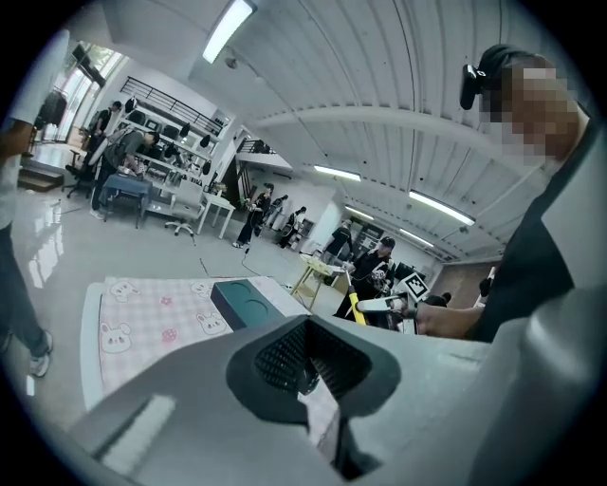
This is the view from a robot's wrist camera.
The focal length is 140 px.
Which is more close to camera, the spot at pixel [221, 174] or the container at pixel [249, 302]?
The container at pixel [249, 302]

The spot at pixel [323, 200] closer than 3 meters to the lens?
No

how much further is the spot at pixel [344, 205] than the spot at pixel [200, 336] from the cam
Around 4.71 meters

